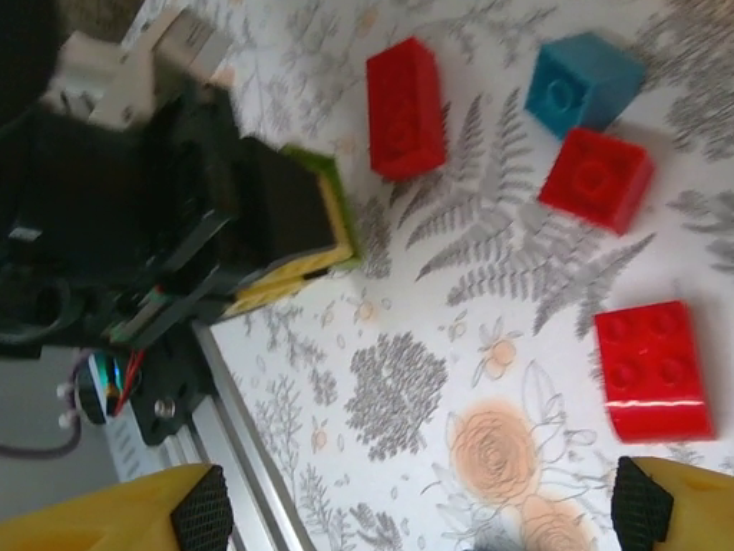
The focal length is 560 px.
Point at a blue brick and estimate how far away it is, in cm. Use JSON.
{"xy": [587, 79], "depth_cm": 20.8}
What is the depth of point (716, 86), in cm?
21.1
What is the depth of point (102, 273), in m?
0.178
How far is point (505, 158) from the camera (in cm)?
25.9
